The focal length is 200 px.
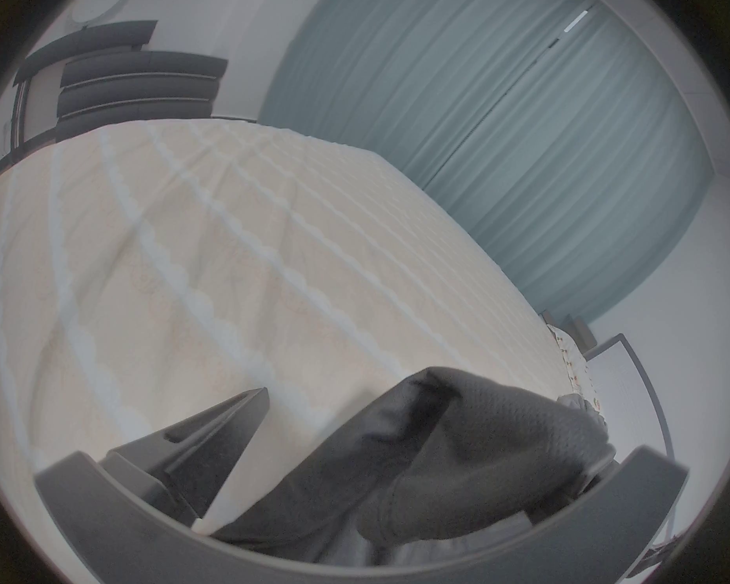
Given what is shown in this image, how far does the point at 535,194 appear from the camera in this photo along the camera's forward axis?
0.93m

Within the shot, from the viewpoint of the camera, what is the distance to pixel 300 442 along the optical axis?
95 mm

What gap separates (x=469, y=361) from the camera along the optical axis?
0.24m

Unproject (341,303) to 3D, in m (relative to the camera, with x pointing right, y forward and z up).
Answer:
(-0.020, 0.179, -0.010)

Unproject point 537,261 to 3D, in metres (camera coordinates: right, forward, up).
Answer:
(1.155, 1.101, 0.203)

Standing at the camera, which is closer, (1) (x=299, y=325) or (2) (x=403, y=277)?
(1) (x=299, y=325)

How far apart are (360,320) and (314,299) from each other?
0.04 metres

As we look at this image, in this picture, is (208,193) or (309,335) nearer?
(309,335)

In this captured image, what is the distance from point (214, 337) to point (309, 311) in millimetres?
71

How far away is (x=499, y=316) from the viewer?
0.45 m

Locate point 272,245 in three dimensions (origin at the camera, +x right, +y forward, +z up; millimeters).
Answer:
(-85, 173, 42)

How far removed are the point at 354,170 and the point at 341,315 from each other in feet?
1.55

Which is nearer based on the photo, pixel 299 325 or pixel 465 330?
pixel 299 325

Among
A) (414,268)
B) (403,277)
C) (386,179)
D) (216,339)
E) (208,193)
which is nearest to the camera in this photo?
(216,339)

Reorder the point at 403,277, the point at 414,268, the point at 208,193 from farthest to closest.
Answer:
the point at 414,268, the point at 403,277, the point at 208,193

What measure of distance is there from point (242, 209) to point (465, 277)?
17.82 inches

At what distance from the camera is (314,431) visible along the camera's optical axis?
103 mm

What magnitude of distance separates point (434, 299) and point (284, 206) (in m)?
0.23

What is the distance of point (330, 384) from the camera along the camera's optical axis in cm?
12.8

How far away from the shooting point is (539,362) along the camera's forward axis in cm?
46.5

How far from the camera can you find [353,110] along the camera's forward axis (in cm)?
108.8

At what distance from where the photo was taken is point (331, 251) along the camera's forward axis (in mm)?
216

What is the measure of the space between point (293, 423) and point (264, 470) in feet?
0.10
